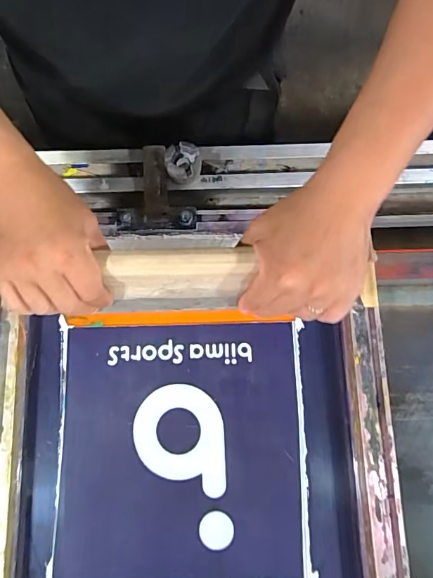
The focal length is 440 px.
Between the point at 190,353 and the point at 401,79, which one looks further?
the point at 190,353

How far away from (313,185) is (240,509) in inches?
12.51

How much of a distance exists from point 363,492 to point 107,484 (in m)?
0.25

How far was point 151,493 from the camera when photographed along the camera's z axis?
1.453 feet

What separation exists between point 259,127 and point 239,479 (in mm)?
418

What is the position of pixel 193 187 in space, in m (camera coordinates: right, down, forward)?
(-0.026, -0.111, 0.474)

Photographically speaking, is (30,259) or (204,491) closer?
(30,259)

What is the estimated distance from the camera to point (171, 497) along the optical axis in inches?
17.48

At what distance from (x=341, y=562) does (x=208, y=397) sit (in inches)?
7.86

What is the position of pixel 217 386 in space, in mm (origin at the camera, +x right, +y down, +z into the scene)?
(0, 101, 465)

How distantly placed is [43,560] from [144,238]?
330mm

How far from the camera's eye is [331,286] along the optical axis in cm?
35.2

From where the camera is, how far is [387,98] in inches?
12.46

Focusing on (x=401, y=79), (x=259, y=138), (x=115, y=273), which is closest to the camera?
(x=401, y=79)

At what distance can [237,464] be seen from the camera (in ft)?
1.49

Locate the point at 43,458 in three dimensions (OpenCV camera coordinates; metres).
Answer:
(-0.176, 0.169, 0.441)

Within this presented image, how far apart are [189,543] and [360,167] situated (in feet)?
1.24

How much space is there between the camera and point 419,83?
0.31 metres

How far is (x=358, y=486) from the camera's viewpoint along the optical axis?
1.498ft

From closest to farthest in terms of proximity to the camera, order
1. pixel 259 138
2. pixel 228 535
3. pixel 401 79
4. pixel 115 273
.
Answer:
1. pixel 401 79
2. pixel 115 273
3. pixel 228 535
4. pixel 259 138

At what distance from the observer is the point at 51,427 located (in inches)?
17.56

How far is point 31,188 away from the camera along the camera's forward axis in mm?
329

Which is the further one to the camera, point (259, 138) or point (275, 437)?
point (259, 138)
